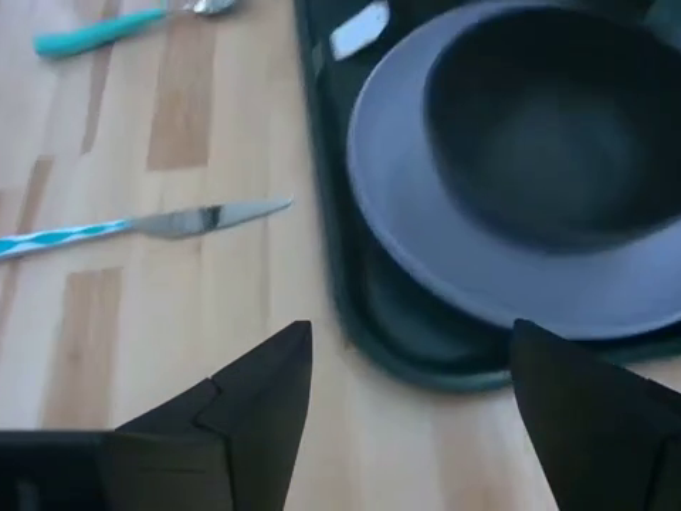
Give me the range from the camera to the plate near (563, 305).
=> Approx. 0.25 m.
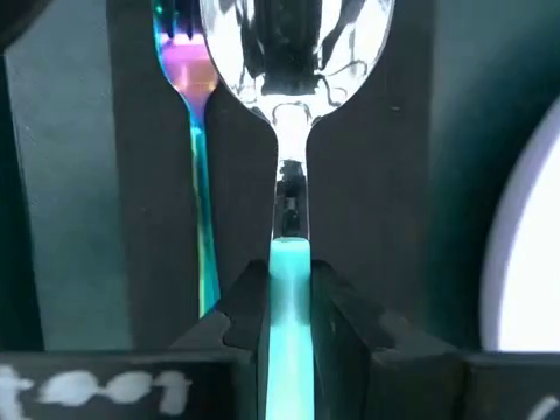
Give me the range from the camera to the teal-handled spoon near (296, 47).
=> Approx. 0.09 m.
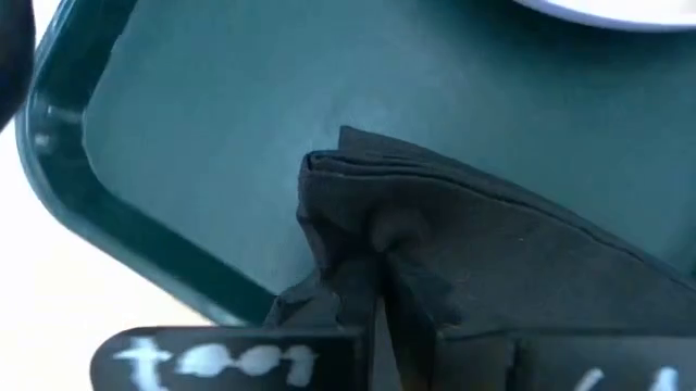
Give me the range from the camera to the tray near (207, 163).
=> Approx. 0.20 m.
